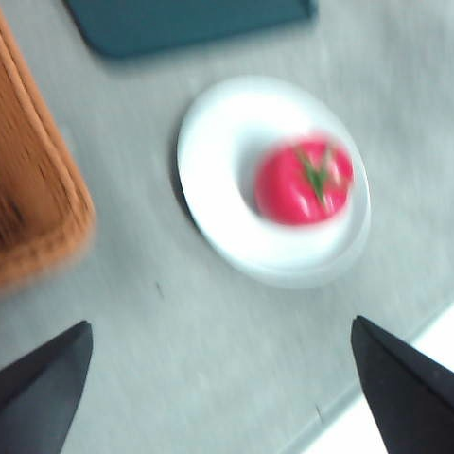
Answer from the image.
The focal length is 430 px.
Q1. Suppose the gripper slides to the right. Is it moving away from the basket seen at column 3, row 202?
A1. yep

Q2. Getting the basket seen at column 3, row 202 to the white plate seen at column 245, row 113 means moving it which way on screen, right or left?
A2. right

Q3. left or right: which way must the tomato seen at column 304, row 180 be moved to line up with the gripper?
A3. left

